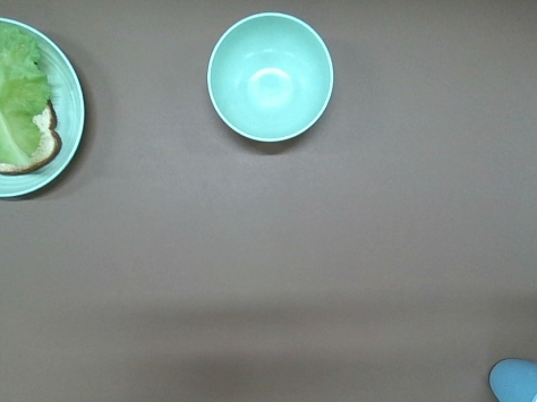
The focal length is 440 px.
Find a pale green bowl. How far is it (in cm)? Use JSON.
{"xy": [271, 68], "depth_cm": 51.6}
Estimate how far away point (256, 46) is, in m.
0.504
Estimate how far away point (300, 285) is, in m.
0.551
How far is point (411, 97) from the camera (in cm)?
52.9
